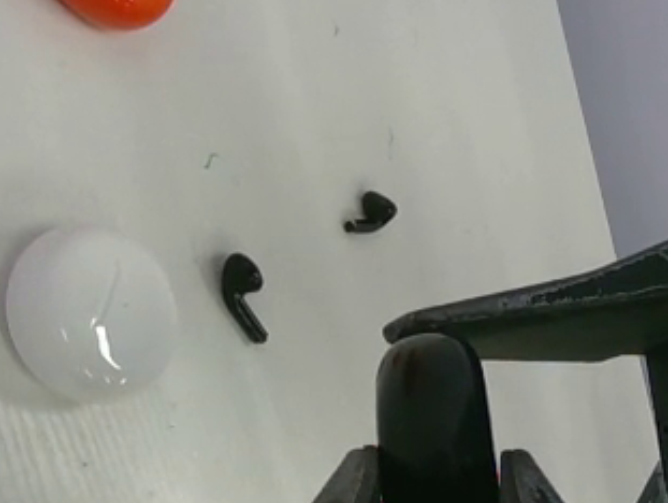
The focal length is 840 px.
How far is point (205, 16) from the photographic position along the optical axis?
0.325m

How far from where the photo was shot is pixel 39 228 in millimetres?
244

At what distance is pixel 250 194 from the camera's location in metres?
0.323

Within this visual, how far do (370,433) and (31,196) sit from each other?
172 millimetres

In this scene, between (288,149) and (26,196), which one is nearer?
(26,196)

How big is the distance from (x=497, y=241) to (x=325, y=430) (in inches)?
8.93

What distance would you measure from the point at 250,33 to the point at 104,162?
10.5 centimetres

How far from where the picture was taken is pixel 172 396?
0.267 m

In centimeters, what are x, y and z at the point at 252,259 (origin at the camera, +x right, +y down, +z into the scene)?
(-2.9, 0.4, 31.5)

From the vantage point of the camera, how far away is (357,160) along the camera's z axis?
1.289ft

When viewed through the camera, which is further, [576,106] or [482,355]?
[576,106]

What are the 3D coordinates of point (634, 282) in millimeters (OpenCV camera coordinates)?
(57, 6, 153)

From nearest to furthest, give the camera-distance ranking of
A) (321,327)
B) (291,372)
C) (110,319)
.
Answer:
(110,319) < (291,372) < (321,327)

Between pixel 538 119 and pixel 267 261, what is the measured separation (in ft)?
1.210

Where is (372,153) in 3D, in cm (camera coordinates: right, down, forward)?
(1.9, -4.5, 40.6)

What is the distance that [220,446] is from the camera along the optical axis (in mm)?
278

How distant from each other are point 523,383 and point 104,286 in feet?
1.083

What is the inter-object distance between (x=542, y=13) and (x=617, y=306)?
589 mm

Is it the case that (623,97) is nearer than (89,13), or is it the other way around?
(89,13)

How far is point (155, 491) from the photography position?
0.252m

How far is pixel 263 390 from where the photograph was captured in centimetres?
30.2

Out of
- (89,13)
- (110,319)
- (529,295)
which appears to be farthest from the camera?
(89,13)

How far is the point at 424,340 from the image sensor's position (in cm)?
14.8
